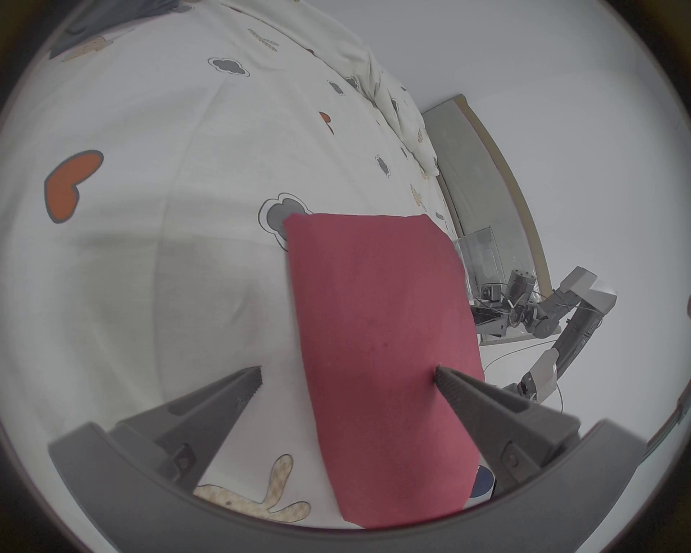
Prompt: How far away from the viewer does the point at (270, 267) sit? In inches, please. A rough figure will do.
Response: 4 inches.

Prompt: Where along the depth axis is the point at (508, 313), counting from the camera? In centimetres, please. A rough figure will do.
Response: 27 centimetres.

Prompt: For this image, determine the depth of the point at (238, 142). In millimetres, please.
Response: 104 millimetres.

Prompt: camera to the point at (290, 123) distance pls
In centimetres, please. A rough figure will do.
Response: 15 centimetres.

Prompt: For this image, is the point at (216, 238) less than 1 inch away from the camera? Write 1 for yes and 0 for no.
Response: 0

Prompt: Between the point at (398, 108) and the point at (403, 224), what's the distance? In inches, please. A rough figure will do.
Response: 22 inches.

